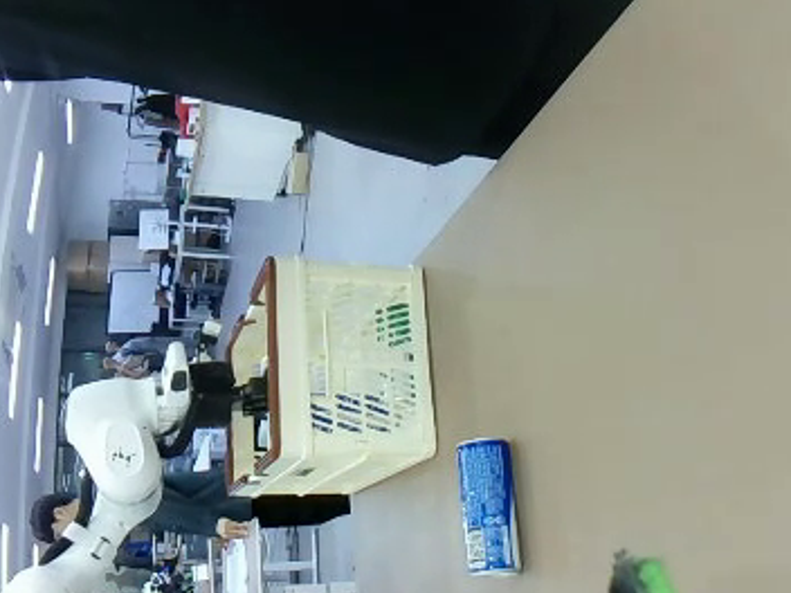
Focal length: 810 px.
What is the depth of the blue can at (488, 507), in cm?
77.4
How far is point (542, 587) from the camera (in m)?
0.73
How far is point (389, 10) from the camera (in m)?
0.68
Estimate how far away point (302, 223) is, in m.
4.92
